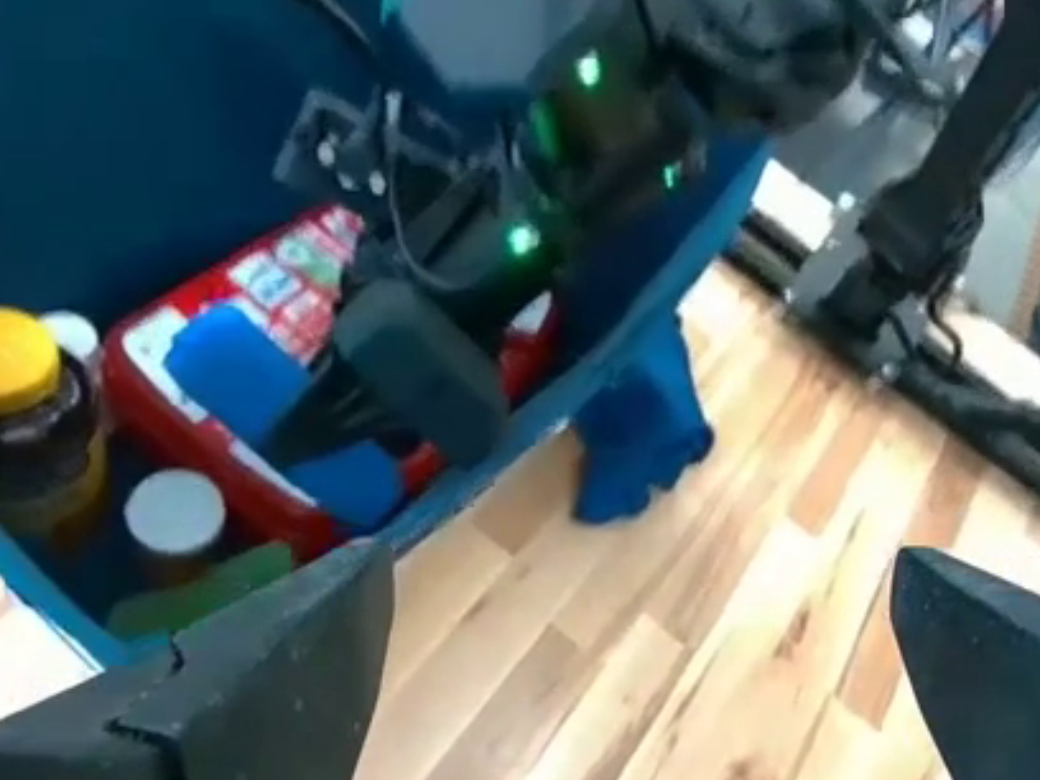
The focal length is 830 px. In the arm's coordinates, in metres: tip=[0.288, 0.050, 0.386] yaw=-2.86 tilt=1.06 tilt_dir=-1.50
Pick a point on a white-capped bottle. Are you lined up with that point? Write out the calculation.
White-capped bottle: at (174, 516)
Going straight down, the gripper lands: below the picture
Offset right in the picture ≈ -0.116 m
Offset up in the picture ≈ 0.172 m
Picture right, in the arm's axes = (cos(yaw), sin(yaw)) = (cos(-2.86), sin(-2.86)) = (-0.961, -0.278)
Picture up, in the arm's axes = (-sin(yaw), cos(yaw)) = (0.278, -0.961)
Move = offset right × picture right + offset up × picture up = -0.116 × (-0.961, -0.278) + 0.172 × (0.278, -0.961) = (0.159, -0.133) m
New position = tip + move = (0.288, 0.050) + (0.159, -0.133) = (0.447, -0.083) m
Distance to move = √(0.159² + (-0.133)²) = 0.207 m
Lined up (within 0.02 m)? 0.207 ≥ 0.02, so no
